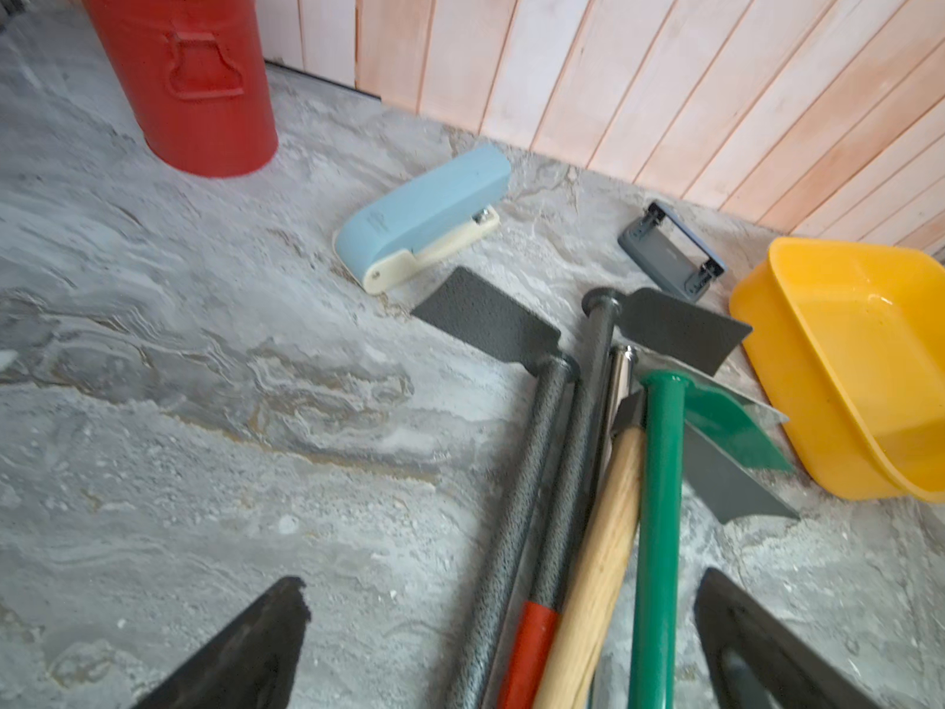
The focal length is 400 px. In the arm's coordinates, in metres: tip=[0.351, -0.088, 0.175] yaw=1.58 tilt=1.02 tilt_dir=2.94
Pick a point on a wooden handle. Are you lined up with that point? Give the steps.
Wooden handle: at (598, 582)
Going straight down, the gripper lands at: (412, 599)
Offset right in the picture ≈ 0.092 m
Offset up in the picture ≈ 0.007 m
Picture right, in the arm's axes = (cos(yaw), sin(yaw)) = (cos(1.58), sin(1.58)) = (-0.009, 1.000)
Picture up, in the arm's axes = (-sin(yaw), cos(yaw)) = (-1.000, -0.009)
Move = offset right · picture right + offset up · picture up = 0.092 · (-0.009, 1.000) + 0.007 · (-1.000, -0.009) = (-0.008, 0.092) m
Target = tip + move = (0.351, -0.088) + (-0.008, 0.092) = (0.343, 0.004) m
Length of the move = √((-0.008)² + 0.092²) = 0.092 m
Lined up (within 0.02 m)? 0.092 ≥ 0.02, so no
